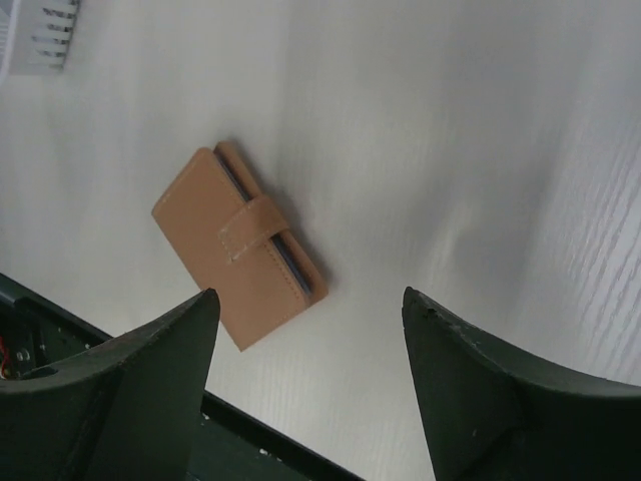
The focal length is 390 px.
Query: Is the gripper positioned left of the long white slotted plastic tray at column 36, row 27? True or false?
Result: False
Query: Compared with the long white slotted plastic tray at column 36, row 27, is the orange-brown wallet at column 223, row 227 further right or left in the photo?
Result: right
Query: Is the long white slotted plastic tray at column 36, row 27 down or up from the orange-brown wallet at column 223, row 227, going by the image?
Result: up
